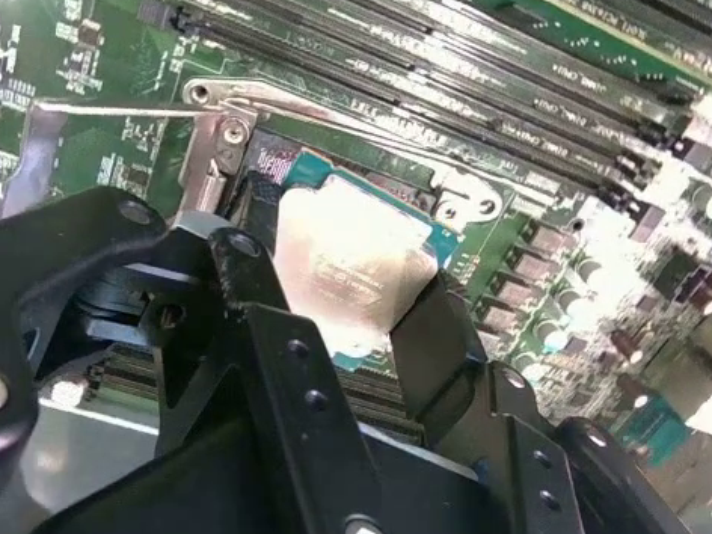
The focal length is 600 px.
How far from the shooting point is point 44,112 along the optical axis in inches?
4.48

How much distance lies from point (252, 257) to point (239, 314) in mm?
22

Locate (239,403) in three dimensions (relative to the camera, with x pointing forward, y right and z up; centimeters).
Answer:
(8.5, -1.7, -2.0)

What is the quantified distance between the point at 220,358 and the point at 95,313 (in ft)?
0.081

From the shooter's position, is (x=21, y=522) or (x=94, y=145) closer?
(x=21, y=522)

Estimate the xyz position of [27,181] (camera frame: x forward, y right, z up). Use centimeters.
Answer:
(12.0, -6.9, 1.8)

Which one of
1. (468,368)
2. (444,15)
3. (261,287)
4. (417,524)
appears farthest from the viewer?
(444,15)

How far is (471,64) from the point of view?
17.1 centimetres

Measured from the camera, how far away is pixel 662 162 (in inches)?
7.02

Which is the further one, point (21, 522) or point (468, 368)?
point (468, 368)

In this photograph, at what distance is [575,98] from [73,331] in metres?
0.150

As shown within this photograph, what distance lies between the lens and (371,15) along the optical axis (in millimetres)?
161

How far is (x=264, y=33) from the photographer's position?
16.1 centimetres

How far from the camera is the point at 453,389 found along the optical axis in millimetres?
127

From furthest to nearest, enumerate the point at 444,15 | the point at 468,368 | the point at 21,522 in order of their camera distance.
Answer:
the point at 444,15 > the point at 468,368 > the point at 21,522

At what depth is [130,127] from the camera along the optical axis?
170mm

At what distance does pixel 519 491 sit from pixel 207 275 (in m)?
0.062

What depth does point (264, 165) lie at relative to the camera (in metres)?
0.174

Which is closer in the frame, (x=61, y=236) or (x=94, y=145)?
(x=61, y=236)

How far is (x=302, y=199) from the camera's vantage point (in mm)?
135

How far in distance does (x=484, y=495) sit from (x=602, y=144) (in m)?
0.131

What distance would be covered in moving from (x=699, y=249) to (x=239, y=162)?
0.155 m

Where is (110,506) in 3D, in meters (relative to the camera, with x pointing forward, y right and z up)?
(0.057, -0.025, -0.024)
